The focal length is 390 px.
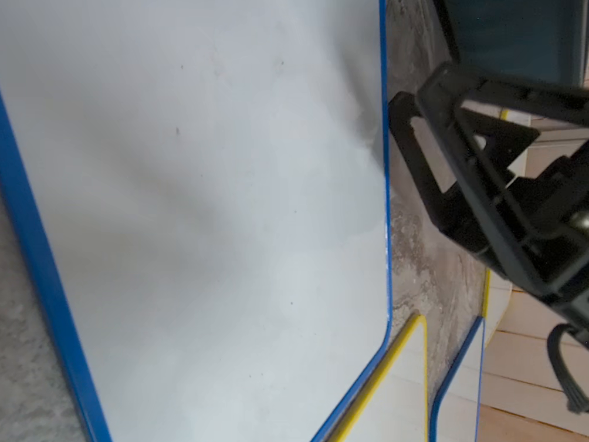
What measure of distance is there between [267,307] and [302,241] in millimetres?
34

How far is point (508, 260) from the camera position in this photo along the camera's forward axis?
0.153 m

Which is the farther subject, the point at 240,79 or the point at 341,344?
the point at 341,344

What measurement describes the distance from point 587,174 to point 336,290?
107 mm

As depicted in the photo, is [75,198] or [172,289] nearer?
[75,198]

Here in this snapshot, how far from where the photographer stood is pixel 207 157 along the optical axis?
5.10 inches

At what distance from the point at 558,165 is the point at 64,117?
0.164 meters

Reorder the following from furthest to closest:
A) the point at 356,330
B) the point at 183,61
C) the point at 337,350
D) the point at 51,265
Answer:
the point at 356,330 > the point at 337,350 > the point at 183,61 > the point at 51,265

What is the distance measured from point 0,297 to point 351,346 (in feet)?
0.646

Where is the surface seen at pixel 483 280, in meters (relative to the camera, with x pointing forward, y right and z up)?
(0.560, 0.229, -0.074)

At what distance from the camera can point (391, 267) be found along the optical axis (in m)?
0.279

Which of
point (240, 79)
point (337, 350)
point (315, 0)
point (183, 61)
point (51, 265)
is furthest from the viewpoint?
point (337, 350)

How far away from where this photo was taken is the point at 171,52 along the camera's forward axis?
114mm

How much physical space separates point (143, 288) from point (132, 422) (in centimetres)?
3.9

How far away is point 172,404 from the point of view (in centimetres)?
12.3

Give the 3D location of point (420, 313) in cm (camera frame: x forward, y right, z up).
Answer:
(34.7, 9.8, -7.2)

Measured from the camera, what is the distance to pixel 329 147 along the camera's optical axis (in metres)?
0.198

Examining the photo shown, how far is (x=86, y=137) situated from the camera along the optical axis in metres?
0.093

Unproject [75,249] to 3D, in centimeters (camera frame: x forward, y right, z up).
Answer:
(9.2, -5.6, -0.7)

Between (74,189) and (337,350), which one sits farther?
(337,350)

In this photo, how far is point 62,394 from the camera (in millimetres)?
90

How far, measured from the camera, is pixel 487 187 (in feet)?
0.513

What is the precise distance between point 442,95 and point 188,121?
0.085 metres
